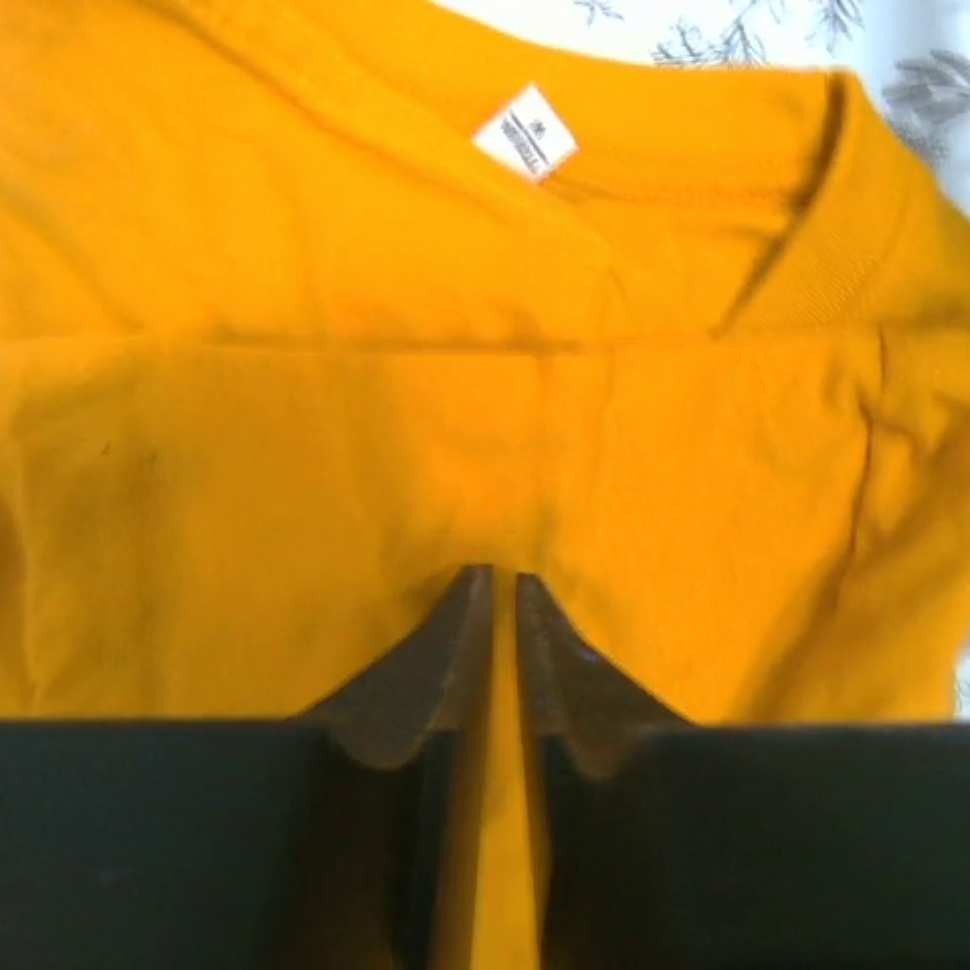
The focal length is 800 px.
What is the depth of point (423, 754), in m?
0.065
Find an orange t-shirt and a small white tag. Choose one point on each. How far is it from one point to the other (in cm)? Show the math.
Orange t-shirt: at (285, 362), depth ≈ 14.3 cm
Small white tag: at (522, 136), depth ≈ 15.4 cm
Difference across the image ≈ 6.3 cm
Depth difference = 15.4 - 14.3 = 1.1 cm
Total distance = √(difference across the image² + depth difference²) = √(6.3² + 1.1²) = 6.4 cm
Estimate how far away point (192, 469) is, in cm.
14.2
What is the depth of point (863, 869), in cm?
3.0
